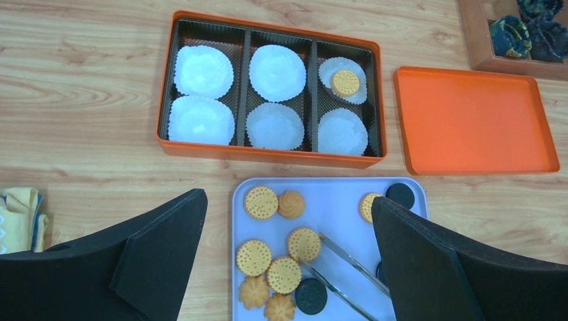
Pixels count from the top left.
Input: how long is the orange box at x=233, y=35 actually, not in the image
Measure in millimetres.
Output: 325 mm
Input: Which is nearer to us in this shot, the orange tray at x=476, y=130 or the golden cookie at x=253, y=252?
Output: the golden cookie
Input: 110 mm of clearance, enough for the orange box at x=233, y=35? Yes or no?
Output: no
Input: What's the camera depth reading for the orange box at x=233, y=35 (millimetres)?
Output: 441 mm
Input: Give your best guess for how wide the golden cookie at x=253, y=252 is. Measure in millimetres.
Output: 47 mm
